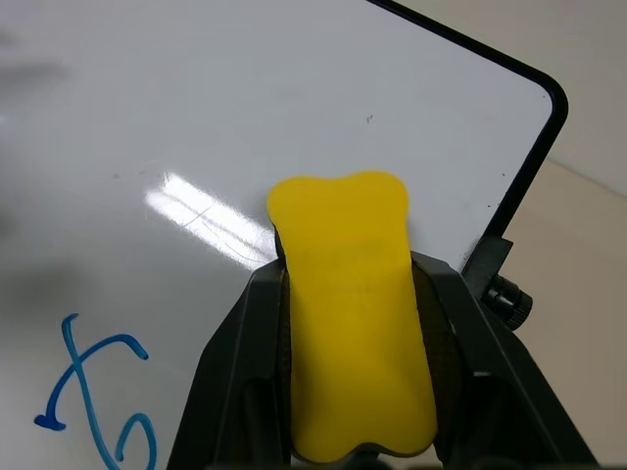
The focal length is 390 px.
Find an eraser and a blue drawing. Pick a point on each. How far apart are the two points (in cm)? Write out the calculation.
Eraser: at (353, 312), depth ≈ 8.7 cm
Blue drawing: at (88, 397), depth ≈ 10.1 cm
Difference in the image plane ≈ 7.3 cm
Depth difference = 10.1 - 8.7 = 1.4 cm
Distance = sqrt(difference in the image plane^2 + depth difference^2) = sqrt(7.3^2 + 1.4^2) = 7.4 cm
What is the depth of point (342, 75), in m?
0.13
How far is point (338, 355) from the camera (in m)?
0.08
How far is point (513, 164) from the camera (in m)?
0.12
